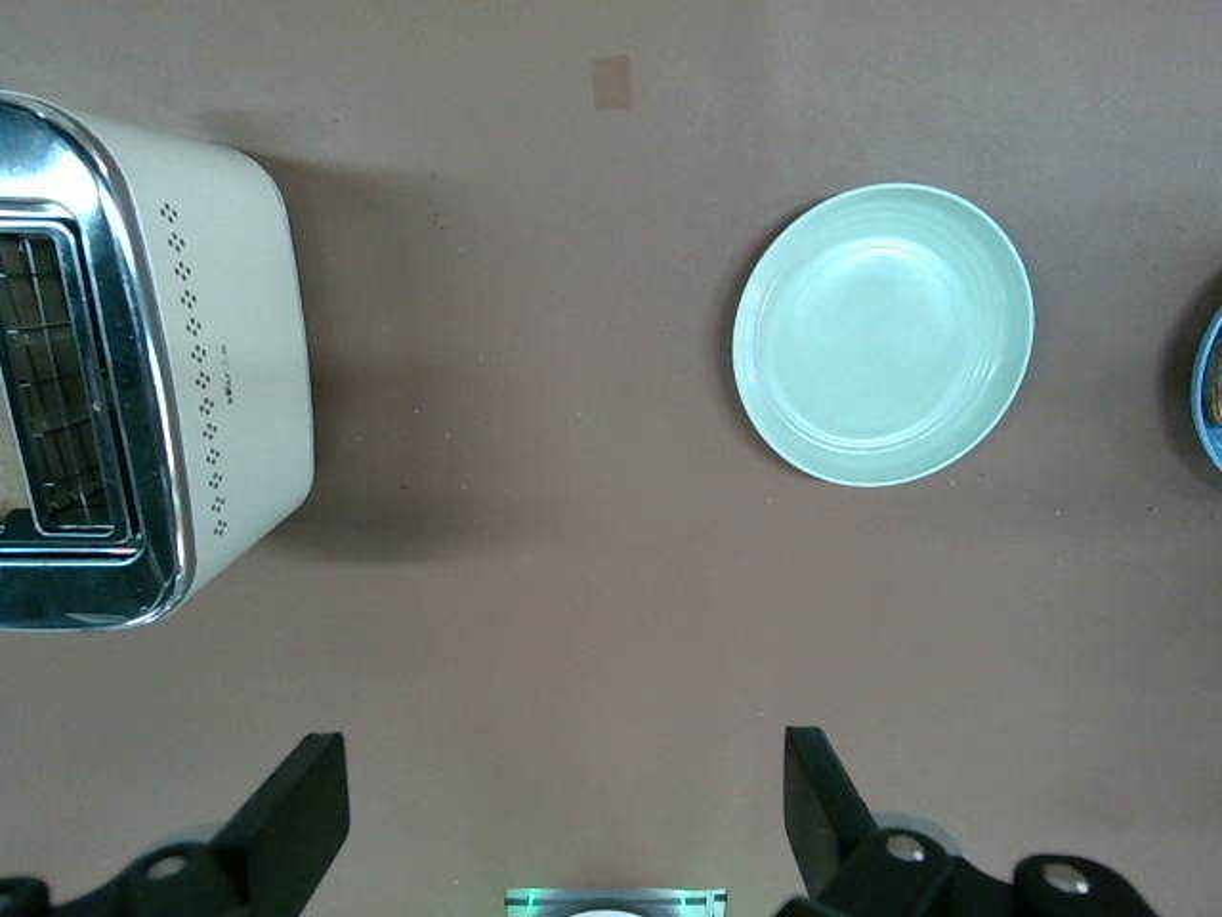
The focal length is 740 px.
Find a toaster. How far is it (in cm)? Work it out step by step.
Pixel: (159, 428)
Opposite edges: (156, 134), (156, 618)
Span in pixels = 618 - 134 = 484 px
Real span: about 23.7 cm
Distance = focal length * real span / span in pixels = 740 * 23.7 / 484 = 36.2 cm
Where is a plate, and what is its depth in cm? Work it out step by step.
Pixel: (884, 323)
Opposite edges: (771, 447), (994, 224)
Span in pixels = sqrt((994 - 771)^2 + (447 - 224)^2) = 315 px
Real span: about 19.9 cm
Distance = focal length * real span / span in pixels = 740 * 19.9 / 315 = 46.7 cm
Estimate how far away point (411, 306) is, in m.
0.50
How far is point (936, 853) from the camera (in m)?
0.10
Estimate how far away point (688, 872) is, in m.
0.64
